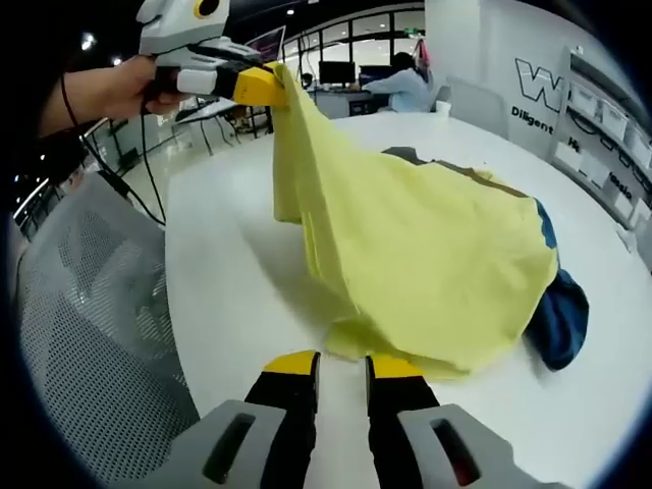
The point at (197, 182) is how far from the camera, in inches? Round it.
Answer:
The point at (197, 182) sits about 13 inches away.
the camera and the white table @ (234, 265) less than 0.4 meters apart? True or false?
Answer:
true
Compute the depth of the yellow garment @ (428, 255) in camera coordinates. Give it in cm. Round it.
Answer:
Depth: 17 centimeters.
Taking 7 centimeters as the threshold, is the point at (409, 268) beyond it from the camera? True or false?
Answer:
true
